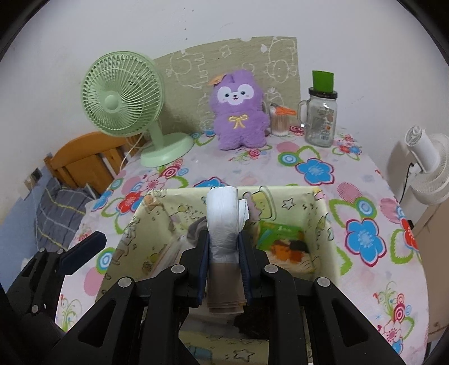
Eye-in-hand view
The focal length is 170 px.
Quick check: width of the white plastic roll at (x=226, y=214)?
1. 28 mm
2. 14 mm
1.

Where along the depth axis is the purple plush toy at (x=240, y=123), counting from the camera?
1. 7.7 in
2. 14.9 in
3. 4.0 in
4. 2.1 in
2.

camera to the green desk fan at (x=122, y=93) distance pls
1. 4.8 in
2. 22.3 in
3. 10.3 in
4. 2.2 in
3.

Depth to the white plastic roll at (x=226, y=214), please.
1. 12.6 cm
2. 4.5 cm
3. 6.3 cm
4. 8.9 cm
1.

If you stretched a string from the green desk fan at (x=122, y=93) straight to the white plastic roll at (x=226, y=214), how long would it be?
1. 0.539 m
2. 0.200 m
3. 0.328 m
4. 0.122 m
3.

